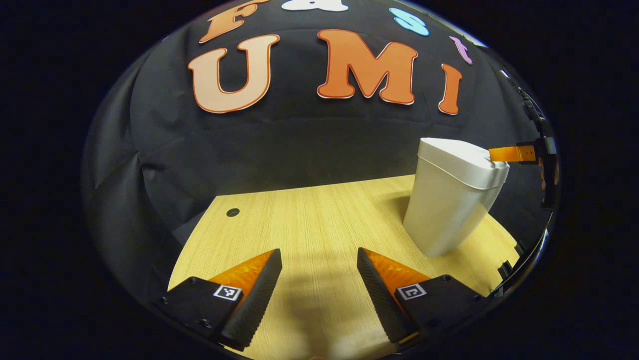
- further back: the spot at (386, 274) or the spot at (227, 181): the spot at (227, 181)
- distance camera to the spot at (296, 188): 60 cm
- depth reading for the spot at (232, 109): 37 cm
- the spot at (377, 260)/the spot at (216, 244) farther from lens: the spot at (216, 244)
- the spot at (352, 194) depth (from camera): 56 cm
